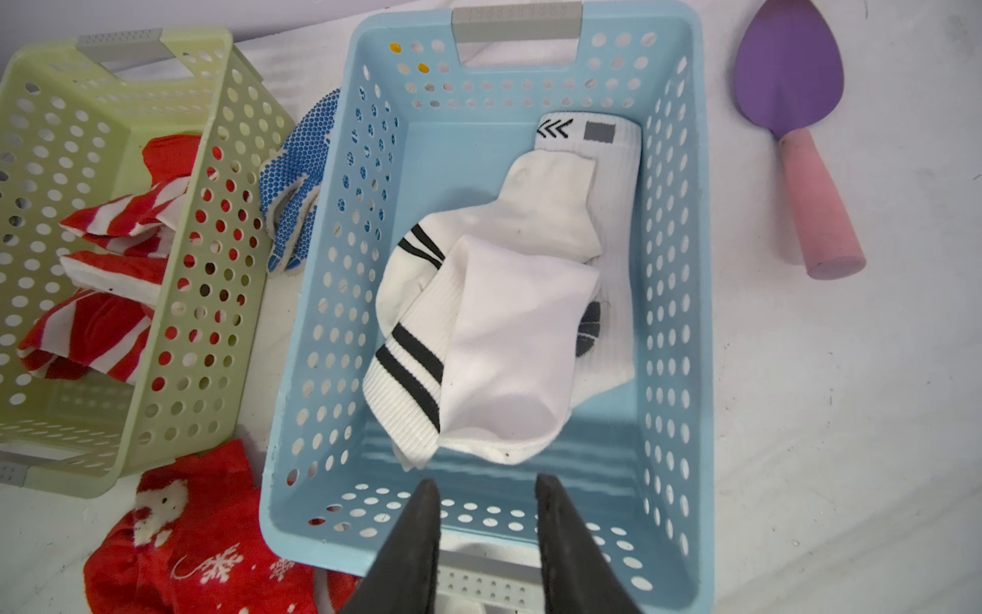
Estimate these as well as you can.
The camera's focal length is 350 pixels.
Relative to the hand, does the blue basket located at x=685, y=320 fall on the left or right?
Right, no doubt.
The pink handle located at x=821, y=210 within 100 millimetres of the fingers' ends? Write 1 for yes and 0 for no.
0
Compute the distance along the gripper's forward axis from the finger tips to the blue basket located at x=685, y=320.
3.6 inches in the pointing direction.
